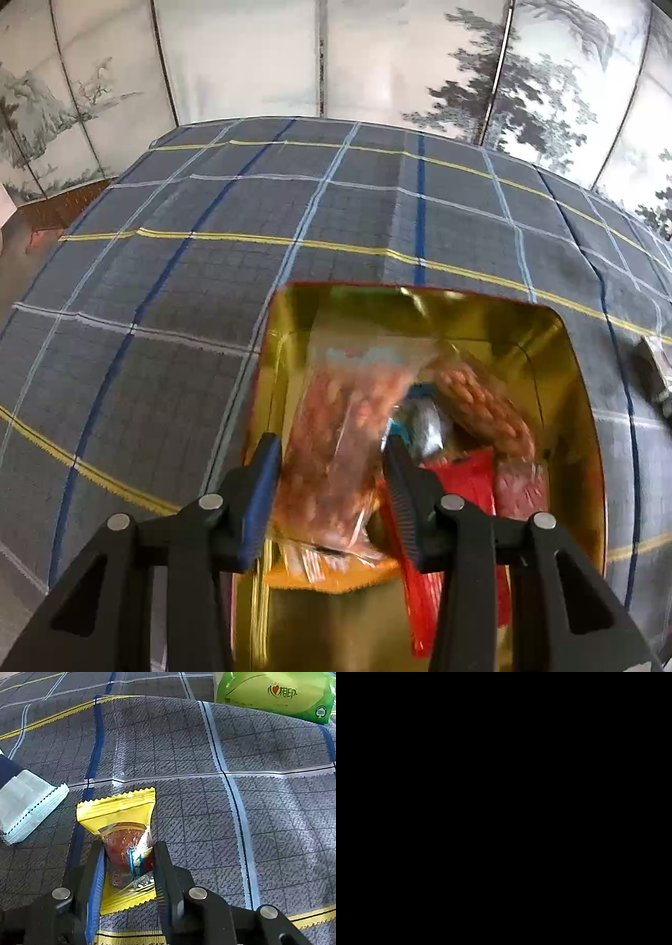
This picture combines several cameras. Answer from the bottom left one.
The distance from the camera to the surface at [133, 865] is 10.7 cm.
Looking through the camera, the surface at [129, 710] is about 21.3 cm away.
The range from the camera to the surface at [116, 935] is 10.9 cm.
